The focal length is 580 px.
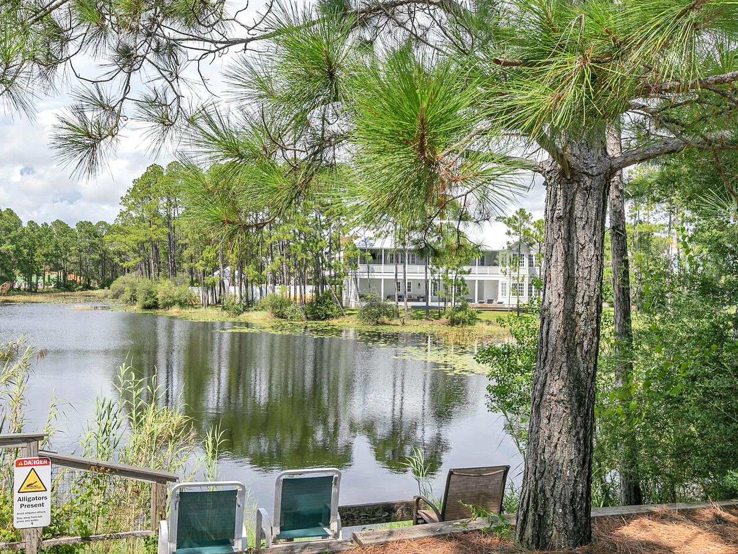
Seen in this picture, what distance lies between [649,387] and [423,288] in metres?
34.6

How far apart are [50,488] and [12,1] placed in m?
2.55

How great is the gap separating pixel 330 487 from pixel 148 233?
33627mm

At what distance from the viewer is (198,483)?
120 inches

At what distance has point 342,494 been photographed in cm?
664

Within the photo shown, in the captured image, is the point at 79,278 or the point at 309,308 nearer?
the point at 309,308

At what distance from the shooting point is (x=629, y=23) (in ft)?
6.66

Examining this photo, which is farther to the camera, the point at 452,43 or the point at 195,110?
the point at 195,110

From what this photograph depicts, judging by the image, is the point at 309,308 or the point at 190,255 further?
the point at 190,255

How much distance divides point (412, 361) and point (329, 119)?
43.4ft

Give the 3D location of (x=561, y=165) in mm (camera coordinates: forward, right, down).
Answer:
(3150, 984, -573)

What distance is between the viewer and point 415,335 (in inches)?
884

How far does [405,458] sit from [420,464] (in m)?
1.84

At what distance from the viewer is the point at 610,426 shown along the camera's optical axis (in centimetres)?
486

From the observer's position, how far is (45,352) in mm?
14494

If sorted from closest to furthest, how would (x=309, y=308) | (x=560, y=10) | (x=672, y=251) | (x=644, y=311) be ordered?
1. (x=560, y=10)
2. (x=644, y=311)
3. (x=672, y=251)
4. (x=309, y=308)

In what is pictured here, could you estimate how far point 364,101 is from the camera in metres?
1.94

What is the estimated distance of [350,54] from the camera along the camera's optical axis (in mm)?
2838

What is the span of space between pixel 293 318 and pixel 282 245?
5.53m

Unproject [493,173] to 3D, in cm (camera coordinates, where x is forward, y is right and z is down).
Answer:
(208, 42, -36)

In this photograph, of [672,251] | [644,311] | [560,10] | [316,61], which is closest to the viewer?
[560,10]

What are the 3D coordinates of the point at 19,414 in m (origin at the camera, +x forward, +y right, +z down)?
(4.52, -2.89, 1.14)

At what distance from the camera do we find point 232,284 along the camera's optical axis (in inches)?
1347
